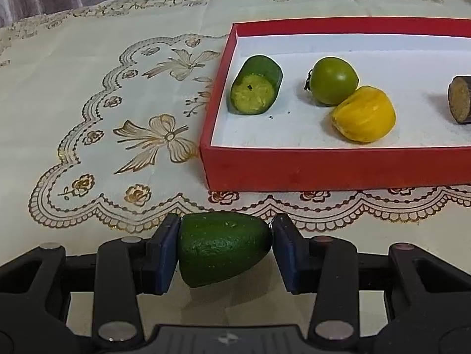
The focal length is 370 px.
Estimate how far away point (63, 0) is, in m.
0.881
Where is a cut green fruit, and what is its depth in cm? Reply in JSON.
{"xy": [220, 245], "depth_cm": 12.5}
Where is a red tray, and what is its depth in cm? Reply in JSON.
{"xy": [264, 153], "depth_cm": 18.9}
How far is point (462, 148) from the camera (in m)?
0.167
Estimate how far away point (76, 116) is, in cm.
30.5
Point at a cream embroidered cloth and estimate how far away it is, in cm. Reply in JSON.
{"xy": [63, 128], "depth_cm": 29.0}
